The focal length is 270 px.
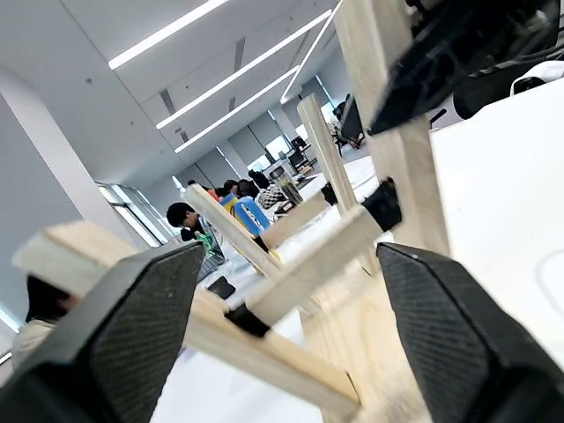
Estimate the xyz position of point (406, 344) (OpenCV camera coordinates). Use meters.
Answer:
(0.036, 0.034, 0.080)

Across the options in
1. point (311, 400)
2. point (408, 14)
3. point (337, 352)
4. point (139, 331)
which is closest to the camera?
point (139, 331)

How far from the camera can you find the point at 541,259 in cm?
21.1

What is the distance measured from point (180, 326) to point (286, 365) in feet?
0.32

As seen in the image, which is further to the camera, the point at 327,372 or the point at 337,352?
the point at 337,352

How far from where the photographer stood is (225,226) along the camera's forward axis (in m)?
0.30

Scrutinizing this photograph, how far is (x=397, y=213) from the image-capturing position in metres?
0.17

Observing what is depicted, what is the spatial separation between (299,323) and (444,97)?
276 millimetres

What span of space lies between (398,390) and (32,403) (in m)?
0.20

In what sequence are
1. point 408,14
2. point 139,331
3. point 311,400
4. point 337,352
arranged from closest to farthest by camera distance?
point 139,331 → point 408,14 → point 311,400 → point 337,352

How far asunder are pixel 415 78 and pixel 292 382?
0.592ft

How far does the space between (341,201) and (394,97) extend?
178mm

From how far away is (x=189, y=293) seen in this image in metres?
0.09

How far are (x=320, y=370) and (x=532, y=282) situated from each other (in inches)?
6.82

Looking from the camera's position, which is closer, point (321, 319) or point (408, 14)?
point (408, 14)

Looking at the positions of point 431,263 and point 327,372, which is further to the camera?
point 327,372

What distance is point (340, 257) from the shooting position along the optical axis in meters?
0.17

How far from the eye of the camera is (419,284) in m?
0.07

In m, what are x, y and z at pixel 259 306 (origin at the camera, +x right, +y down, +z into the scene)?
(-0.017, 0.045, 0.160)

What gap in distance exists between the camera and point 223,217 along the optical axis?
301mm

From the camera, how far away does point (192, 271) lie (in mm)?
90

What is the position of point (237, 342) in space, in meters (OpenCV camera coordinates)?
(-0.027, 0.062, 0.147)

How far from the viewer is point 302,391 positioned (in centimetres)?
16.8
